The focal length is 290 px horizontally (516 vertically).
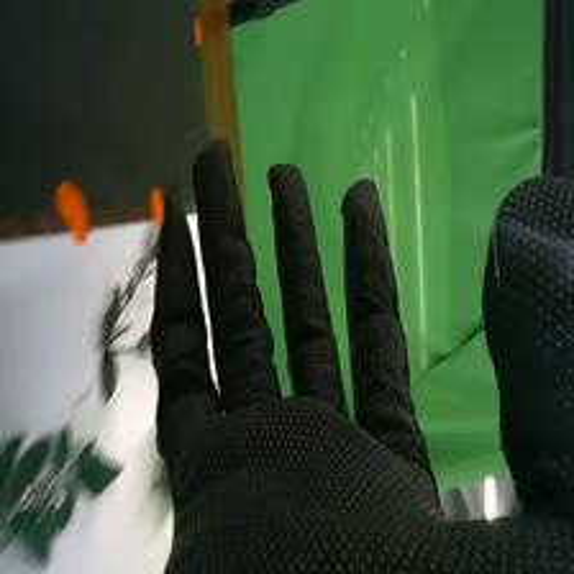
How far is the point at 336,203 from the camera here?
1335mm

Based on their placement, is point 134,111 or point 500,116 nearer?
point 134,111

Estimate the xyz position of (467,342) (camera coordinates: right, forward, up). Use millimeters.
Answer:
(795, 1284, -144)

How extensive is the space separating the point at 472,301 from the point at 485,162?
1.112 feet

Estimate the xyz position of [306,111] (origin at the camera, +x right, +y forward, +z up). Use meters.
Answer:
(0.077, 1.355, 0.457)

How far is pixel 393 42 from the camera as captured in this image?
4.155 feet

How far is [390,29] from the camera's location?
1.265m

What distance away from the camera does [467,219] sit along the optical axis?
1.252 metres

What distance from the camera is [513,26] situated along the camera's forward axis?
1.192 m

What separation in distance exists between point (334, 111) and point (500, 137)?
2.318ft

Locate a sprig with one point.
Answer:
[96, 472]

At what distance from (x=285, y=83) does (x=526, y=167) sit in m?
1.056

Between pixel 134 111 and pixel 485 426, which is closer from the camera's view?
pixel 134 111

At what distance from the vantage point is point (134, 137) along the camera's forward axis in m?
0.246

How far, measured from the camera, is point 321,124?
4.365 ft

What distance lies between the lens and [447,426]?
129.9cm

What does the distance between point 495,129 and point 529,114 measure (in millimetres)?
129

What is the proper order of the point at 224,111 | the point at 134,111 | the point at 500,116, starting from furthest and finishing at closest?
the point at 500,116
the point at 224,111
the point at 134,111
